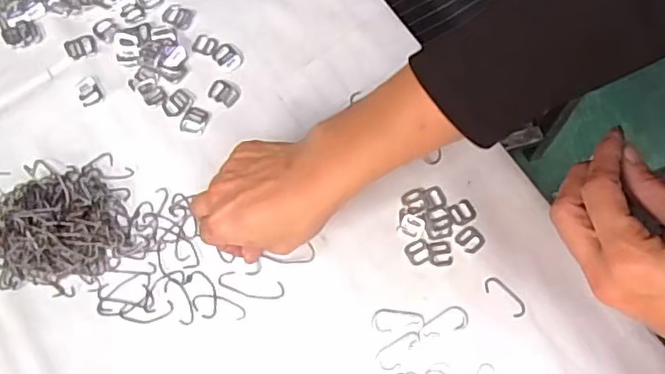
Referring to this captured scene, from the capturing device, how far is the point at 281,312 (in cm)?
42.9

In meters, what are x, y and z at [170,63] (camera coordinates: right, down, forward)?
(-0.132, -0.100, 0.487)

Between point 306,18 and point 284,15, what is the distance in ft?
0.063

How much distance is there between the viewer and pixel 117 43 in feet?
1.608

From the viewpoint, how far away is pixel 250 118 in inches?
18.58

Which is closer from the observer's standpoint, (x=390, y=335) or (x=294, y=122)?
(x=390, y=335)

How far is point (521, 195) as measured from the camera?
440 mm

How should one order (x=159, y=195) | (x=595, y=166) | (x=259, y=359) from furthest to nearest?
(x=159, y=195) > (x=259, y=359) > (x=595, y=166)

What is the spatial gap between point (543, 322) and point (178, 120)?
32.0cm

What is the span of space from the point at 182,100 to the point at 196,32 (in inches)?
2.49

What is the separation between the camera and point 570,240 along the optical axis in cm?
29.7

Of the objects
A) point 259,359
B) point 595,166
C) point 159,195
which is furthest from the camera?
point 159,195

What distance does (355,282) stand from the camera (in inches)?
17.16

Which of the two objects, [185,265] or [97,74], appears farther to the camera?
[97,74]

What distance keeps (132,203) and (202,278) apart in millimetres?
82

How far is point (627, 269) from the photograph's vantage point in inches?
10.53

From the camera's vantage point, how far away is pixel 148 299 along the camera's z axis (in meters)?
0.437

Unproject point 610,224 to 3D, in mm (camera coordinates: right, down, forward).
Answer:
(134, 18, 277)

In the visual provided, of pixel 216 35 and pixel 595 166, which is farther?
pixel 216 35

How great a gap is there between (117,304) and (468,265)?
26.1cm

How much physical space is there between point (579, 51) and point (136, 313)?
344 millimetres

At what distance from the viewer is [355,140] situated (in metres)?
0.331

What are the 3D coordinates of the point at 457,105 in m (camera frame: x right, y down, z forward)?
(0.072, -0.047, 0.336)
